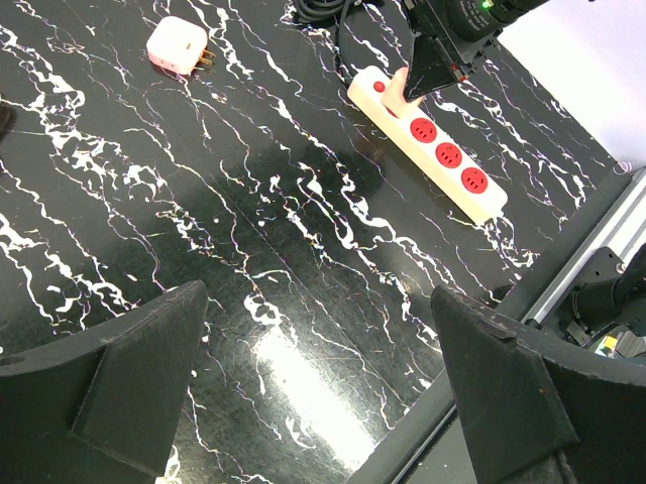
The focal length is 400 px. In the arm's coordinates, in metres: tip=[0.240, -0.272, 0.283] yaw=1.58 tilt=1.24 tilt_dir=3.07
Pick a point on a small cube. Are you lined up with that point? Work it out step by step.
Small cube: at (176, 45)
Where the gripper would land if lowered straight down: (256, 356)
Error right in the picture ~ -0.123 m
Error up in the picture ~ 0.349 m
Picture right, in the arm's axes = (cos(yaw), sin(yaw)) = (cos(1.58), sin(1.58)) = (-0.009, 1.000)
Picture up, in the arm's axes = (-sin(yaw), cos(yaw)) = (-1.000, -0.009)
Move = error right * picture right + error up * picture up = -0.123 * (-0.009, 1.000) + 0.349 * (-1.000, -0.009) = (-0.348, -0.126) m
Goal = tip + move = (0.240, -0.272) + (-0.348, -0.126) = (-0.108, -0.398) m
Length of the move = sqrt((-0.348)**2 + (-0.126)**2) = 0.370 m
Lined up (within 0.02 m)? 0.370 >= 0.02, so no
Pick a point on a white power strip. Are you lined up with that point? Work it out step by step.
White power strip: at (427, 145)
Where the gripper would land if lowered straight down: (256, 356)
Error right in the picture ~ 0.189 m
Error up in the picture ~ 0.256 m
Picture right, in the arm's axes = (cos(yaw), sin(yaw)) = (cos(1.58), sin(1.58)) = (-0.009, 1.000)
Picture up, in the arm's axes = (-sin(yaw), cos(yaw)) = (-1.000, -0.009)
Move = error right * picture right + error up * picture up = 0.189 * (-0.009, 1.000) + 0.256 * (-1.000, -0.009) = (-0.258, 0.187) m
Goal = tip + move = (0.240, -0.272) + (-0.258, 0.187) = (-0.018, -0.085) m
Length of the move = sqrt((-0.258)**2 + 0.187**2) = 0.319 m
Lined up (within 0.02 m)? 0.319 >= 0.02, so no
